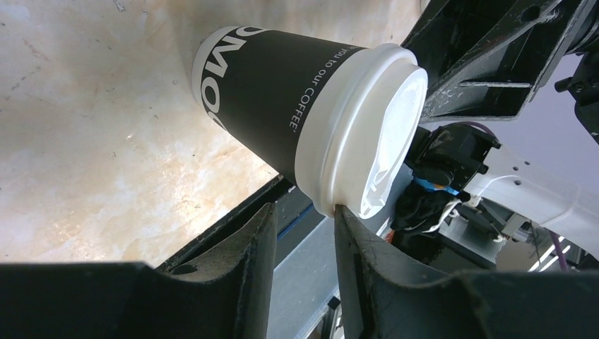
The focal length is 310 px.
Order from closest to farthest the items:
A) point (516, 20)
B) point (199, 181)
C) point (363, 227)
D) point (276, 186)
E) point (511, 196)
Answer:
point (363, 227) → point (516, 20) → point (199, 181) → point (276, 186) → point (511, 196)

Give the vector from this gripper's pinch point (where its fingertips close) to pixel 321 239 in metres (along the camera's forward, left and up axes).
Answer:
(0.349, -0.028, -0.094)

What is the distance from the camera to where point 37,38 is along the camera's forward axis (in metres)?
0.12

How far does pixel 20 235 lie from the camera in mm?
149

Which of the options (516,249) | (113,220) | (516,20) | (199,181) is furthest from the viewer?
(516,249)

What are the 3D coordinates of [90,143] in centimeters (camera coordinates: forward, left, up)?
(15.4, 10.9, 1.4)

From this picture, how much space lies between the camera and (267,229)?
112 millimetres

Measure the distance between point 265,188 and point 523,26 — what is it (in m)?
0.24

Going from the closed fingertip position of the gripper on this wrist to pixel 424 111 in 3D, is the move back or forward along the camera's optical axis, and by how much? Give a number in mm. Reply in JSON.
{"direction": "forward", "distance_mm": 30}

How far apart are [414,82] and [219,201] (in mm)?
186

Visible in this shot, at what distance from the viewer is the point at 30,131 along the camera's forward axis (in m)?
0.13

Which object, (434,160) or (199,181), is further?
(434,160)

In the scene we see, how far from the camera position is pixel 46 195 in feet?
0.49

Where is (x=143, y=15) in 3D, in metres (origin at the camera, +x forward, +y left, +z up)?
(0.146, 0.078, 0.075)

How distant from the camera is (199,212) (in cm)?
24.6

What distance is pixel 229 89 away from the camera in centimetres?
15.7

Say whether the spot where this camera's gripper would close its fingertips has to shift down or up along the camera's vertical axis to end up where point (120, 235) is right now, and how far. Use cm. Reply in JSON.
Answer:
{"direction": "down", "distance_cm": 2.3}

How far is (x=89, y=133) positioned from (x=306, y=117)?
0.11 meters

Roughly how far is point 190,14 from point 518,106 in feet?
0.68

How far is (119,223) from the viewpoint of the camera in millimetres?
191

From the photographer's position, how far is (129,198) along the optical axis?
0.19m

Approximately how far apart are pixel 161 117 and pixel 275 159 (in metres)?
0.08

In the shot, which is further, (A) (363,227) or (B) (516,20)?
(B) (516,20)

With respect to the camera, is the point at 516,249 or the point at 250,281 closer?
the point at 250,281

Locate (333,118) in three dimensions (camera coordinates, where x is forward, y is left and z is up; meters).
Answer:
(0.120, -0.011, 0.020)

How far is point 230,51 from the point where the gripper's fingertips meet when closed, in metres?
0.09

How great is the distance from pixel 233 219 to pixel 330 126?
0.649 ft
